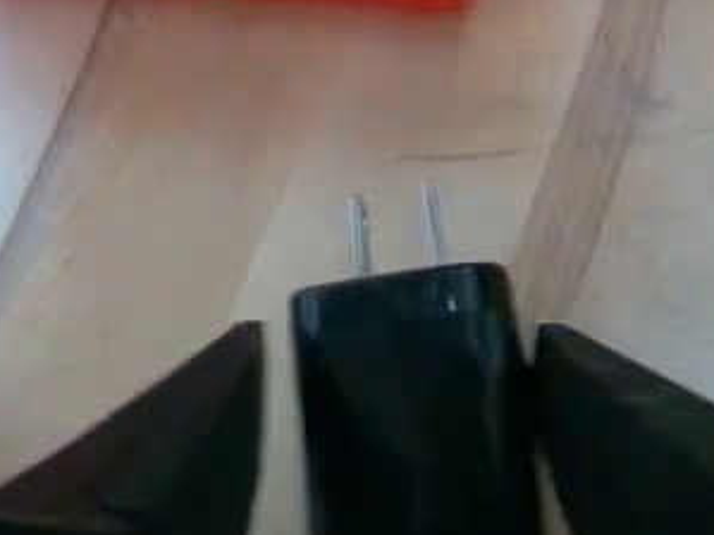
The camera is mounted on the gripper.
Q1. Which is nearer in depth, the spot at pixel [347, 51] or the small black cube located at [414, 419]?
A1. the small black cube located at [414, 419]

Q2. Is the spot at pixel [285, 91] or is the spot at pixel [390, 512] the farther one from the camera?
A2. the spot at pixel [285, 91]

Q3. The small black cube located at [414, 419] is how far from the spot at pixel [285, 91], in meters?
A3. approximately 0.080 meters

Q4. please estimate depth for the spot at pixel [431, 177]
Give it in meters.
A4. approximately 0.147 meters

Q5. What's the z-distance of the spot at pixel [474, 507] from the camera, in meters?
A5. approximately 0.100 meters

Q6. depth of the spot at pixel [99, 397]
Give it in meters.
A6. approximately 0.147 meters

Q7. Taking depth into account, what's the distance between the spot at pixel [390, 512] and the spot at pixel [698, 330], in meters?
A7. approximately 0.064 meters

